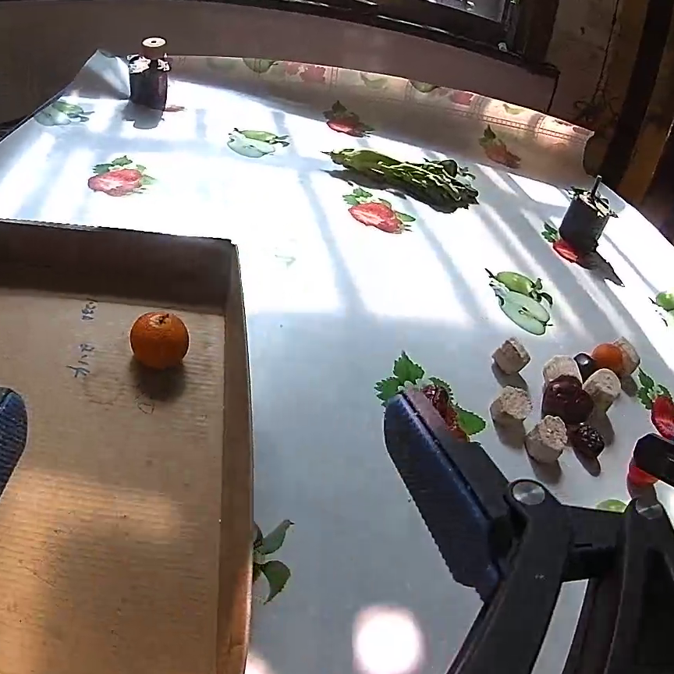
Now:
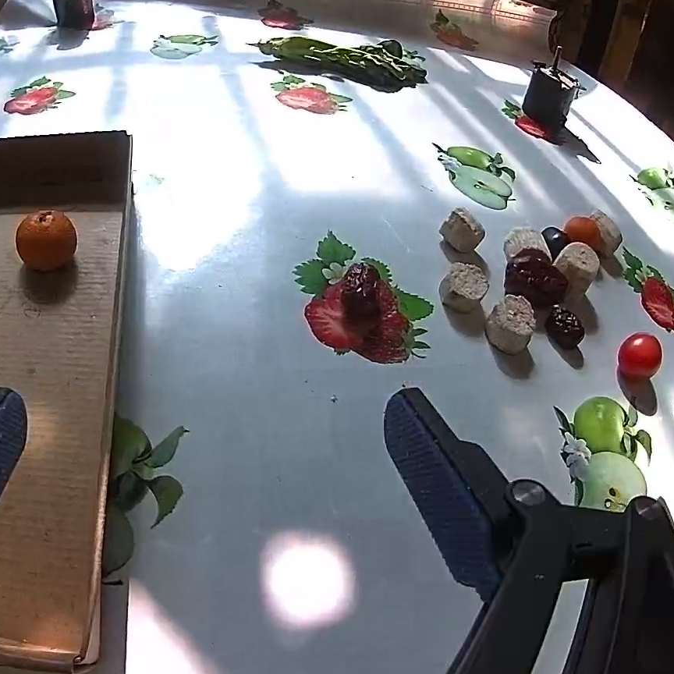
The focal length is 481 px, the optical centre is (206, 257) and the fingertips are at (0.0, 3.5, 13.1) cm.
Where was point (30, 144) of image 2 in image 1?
[136, 239]
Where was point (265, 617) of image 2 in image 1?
out of view
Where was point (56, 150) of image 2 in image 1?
[161, 249]
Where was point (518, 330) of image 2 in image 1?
[554, 446]
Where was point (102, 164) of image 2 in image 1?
[204, 269]
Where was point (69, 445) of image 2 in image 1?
[191, 533]
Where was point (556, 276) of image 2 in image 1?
[585, 398]
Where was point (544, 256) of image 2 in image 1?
[577, 381]
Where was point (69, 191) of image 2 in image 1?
[170, 289]
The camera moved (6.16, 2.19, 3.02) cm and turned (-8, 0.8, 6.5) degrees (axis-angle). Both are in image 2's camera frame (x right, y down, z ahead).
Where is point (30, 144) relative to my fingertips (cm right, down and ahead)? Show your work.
Same point in image 1: (136, 239)
Lens distortion: too large to triangulate
Depth: about 30.5 cm
Right of the camera: about -11.9 cm
Down from the camera: about -7.7 cm
Offset = (right, down, depth) - fingertips = (-11.9, -7.7, 30.5) - (0.0, 3.5, 13.1) = (-11.9, -11.2, 17.4) cm
Between the fingers? no
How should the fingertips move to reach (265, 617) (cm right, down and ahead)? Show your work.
Same point in image 1: out of view, so can't triangulate
Depth: about 14.0 cm
Right of the camera: about 2.2 cm
Down from the camera: about 13.3 cm
Offset = (right, down, depth) - fingertips = (2.2, 13.3, 14.0) - (0.0, 3.5, 13.1) = (2.2, 9.8, 0.9) cm
Between the fingers? no
